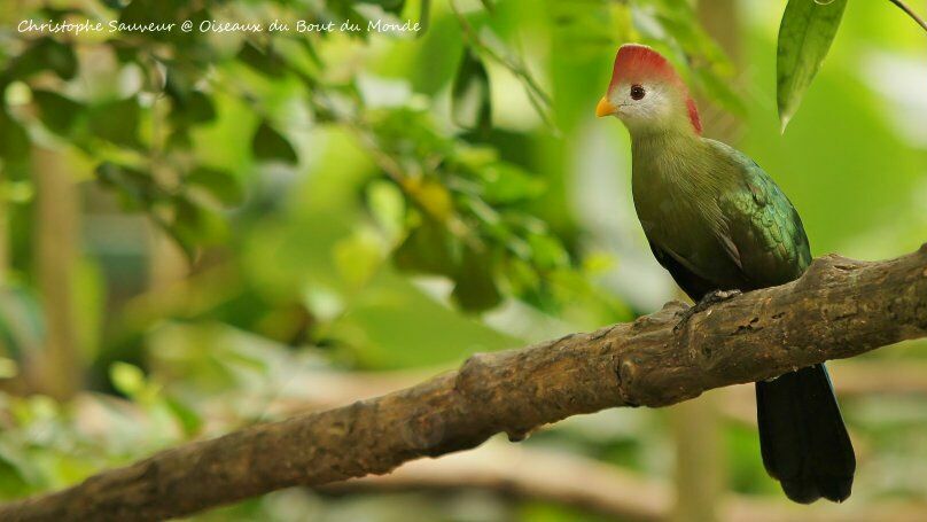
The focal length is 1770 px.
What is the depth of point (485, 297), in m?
1.756
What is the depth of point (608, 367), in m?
1.450
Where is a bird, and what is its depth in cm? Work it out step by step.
Pixel: (726, 255)
Opposite edges: (628, 44), (842, 499)
Apparent size = √((842 - 628)² + (499 - 44)²) = 503 px
Real size ≈ 42.0 cm
Depth = focal length · real size / apparent size = 1770 · 42.0 / 503 = 147.8 cm
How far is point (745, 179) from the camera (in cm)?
145.3
